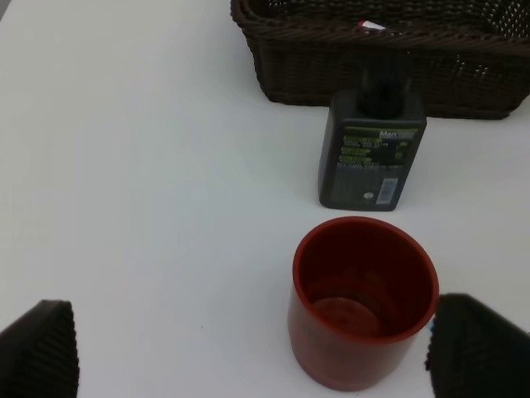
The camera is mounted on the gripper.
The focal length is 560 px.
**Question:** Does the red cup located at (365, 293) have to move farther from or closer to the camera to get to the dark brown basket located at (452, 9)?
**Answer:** farther

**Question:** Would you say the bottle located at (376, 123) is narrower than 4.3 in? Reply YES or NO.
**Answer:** YES

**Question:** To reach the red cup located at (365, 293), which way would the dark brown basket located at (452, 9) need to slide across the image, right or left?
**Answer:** left

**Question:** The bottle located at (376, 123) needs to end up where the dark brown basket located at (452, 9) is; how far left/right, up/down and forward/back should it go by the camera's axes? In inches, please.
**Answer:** right by 5.5 / up by 5.6 / forward by 9.0

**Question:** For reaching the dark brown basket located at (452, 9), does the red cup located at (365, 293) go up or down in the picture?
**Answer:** up

